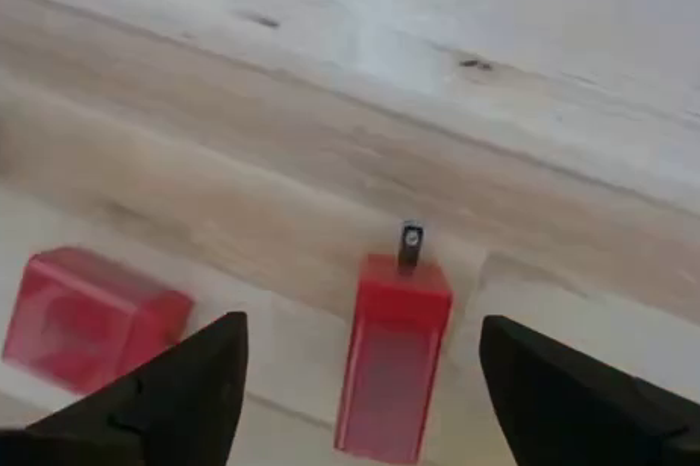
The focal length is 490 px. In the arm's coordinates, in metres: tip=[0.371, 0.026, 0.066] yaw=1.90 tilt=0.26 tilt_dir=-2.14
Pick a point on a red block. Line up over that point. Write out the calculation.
Red block: pixel (99, 318)
Where the gripper would land: (377, 296)
Error right in the image ≈ -0.100 m
Error up in the image ≈ -0.017 m
Image right, in the arm's axes = (cos(yaw), sin(yaw)) = (cos(1.90), sin(1.90)) = (-0.323, 0.946)
Image up, in the arm's axes = (-sin(yaw), cos(yaw)) = (-0.946, -0.323)
Move = error right * image right + error up * image up = -0.100 * (-0.323, 0.946) + (-0.017) * (-0.946, -0.323) = (0.048, -0.089) m
Goal = tip + move = (0.371, 0.026) + (0.048, -0.089) = (0.419, -0.063) m
Length of the move = sqrt(0.048^2 + (-0.089)^2) = 0.101 m
Lined up before the move (within 0.02 m)? 0.101 >= 0.02, so no
